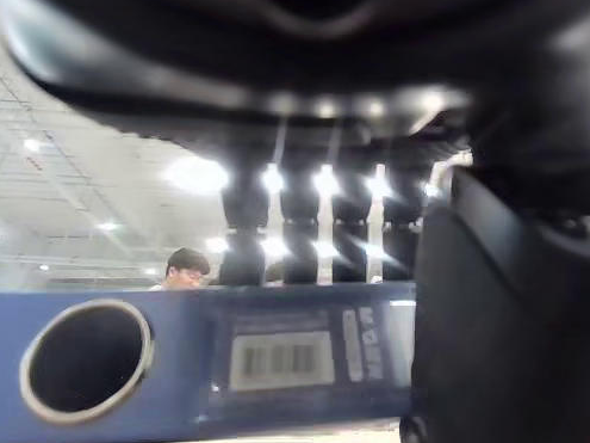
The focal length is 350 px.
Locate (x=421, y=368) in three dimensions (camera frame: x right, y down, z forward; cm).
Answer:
(2.2, 2.5, 5.8)

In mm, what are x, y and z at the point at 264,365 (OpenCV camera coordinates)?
(-6, 31, 76)

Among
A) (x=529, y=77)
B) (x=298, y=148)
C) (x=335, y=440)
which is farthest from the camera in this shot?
(x=335, y=440)

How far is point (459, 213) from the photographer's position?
5.1 cm

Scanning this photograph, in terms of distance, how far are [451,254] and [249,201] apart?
2.03 inches

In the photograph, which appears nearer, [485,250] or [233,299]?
[485,250]

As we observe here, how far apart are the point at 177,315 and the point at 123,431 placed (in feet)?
0.074

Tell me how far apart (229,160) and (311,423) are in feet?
0.179

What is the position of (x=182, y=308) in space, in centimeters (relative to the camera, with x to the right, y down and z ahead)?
(-2.5, 2.0, 8.2)

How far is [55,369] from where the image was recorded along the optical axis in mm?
78

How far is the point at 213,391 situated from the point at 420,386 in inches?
1.59

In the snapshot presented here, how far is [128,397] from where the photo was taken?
0.072 meters

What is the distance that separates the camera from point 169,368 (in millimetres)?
75

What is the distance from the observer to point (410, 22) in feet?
0.137

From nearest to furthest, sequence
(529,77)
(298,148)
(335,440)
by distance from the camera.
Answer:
1. (529,77)
2. (298,148)
3. (335,440)

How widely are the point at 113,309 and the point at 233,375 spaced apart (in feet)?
0.098

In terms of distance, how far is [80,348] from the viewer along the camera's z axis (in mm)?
80

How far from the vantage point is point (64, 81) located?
0.052m

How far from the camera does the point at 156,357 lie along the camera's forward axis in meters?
0.076

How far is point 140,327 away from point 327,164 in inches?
2.10

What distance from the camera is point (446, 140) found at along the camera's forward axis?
2.33 inches

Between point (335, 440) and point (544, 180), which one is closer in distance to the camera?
point (544, 180)

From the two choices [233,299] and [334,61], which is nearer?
[334,61]
